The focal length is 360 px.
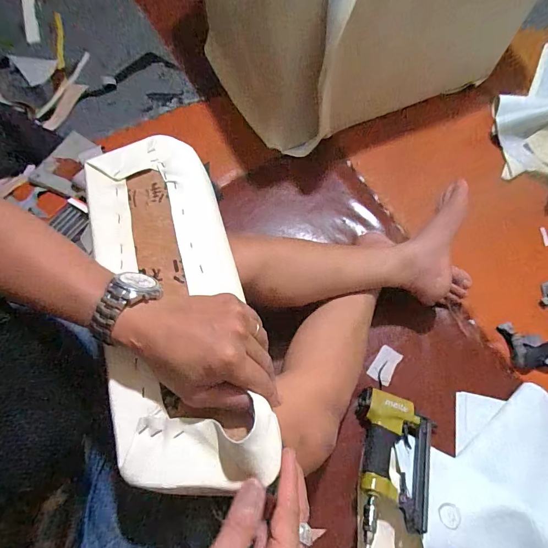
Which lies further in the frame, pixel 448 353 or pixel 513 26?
pixel 513 26

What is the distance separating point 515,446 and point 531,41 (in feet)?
3.87

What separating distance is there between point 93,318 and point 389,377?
1.845ft

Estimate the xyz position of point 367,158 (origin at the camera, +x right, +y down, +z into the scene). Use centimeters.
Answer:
(22.9, -28.3, 88.8)

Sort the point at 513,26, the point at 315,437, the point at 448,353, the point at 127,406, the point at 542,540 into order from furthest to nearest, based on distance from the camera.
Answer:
1. the point at 513,26
2. the point at 448,353
3. the point at 542,540
4. the point at 315,437
5. the point at 127,406

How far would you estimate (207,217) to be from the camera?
1.367 ft

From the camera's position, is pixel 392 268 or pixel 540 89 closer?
pixel 392 268

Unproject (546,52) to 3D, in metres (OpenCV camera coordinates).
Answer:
(0.763, -0.619, 1.012)

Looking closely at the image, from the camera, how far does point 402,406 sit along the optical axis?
2.108 ft

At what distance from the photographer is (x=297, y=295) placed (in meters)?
0.61

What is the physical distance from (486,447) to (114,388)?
62.7 centimetres

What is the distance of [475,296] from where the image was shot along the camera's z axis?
92.7 centimetres

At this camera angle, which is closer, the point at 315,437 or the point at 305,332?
the point at 315,437

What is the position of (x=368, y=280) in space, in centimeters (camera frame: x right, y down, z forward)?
(17.0, 1.1, 65.1)

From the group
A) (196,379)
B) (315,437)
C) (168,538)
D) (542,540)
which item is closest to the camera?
(196,379)

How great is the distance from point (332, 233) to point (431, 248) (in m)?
0.23

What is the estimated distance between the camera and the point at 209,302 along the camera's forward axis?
330 mm

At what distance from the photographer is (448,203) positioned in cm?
71.0

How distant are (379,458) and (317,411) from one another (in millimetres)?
230

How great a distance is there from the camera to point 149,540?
37.3cm

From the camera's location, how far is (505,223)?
0.88m

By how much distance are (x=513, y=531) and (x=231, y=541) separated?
534 mm

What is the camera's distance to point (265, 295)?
23.50 inches
